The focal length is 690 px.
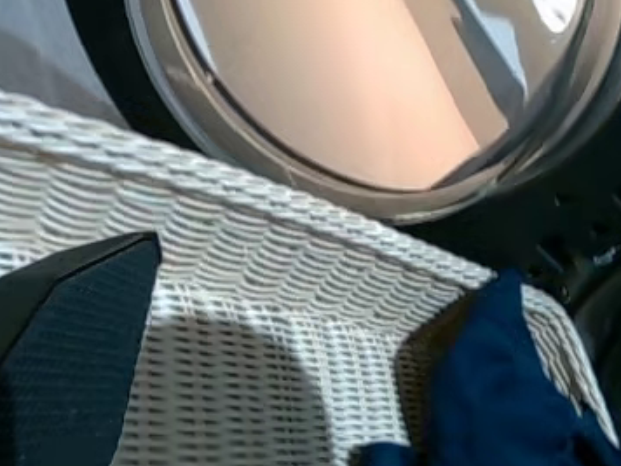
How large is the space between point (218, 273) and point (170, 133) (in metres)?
0.128

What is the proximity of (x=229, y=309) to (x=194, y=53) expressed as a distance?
136 mm

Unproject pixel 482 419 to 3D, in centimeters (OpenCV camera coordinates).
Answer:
(9.4, 10.1, 37.0)

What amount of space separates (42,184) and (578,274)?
1.120 feet

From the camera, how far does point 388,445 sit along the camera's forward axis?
1.225 ft

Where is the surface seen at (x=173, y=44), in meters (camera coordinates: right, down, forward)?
(-0.072, -0.100, 0.364)

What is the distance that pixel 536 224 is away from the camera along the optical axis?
42.4 centimetres

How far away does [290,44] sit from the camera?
34.3 centimetres

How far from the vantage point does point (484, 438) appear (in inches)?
14.55

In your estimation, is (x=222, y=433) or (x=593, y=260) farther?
(x=593, y=260)

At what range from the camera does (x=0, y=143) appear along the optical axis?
0.810 feet

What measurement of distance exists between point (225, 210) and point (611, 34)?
210 mm

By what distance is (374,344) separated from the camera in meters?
0.396

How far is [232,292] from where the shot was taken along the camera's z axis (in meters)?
0.339

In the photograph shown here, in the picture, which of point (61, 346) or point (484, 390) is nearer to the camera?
point (61, 346)

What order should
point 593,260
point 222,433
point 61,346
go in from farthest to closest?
point 593,260 > point 222,433 > point 61,346

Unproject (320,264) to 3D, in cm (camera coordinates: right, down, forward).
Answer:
(0.6, 1.6, 34.8)

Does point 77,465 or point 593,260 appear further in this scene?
point 593,260

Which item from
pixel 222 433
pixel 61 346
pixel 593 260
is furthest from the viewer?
pixel 593 260

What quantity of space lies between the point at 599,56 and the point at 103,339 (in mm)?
315

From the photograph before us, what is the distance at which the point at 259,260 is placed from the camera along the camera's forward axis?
33.1cm

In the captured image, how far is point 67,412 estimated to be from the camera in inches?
3.41

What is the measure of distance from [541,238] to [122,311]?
0.372 metres
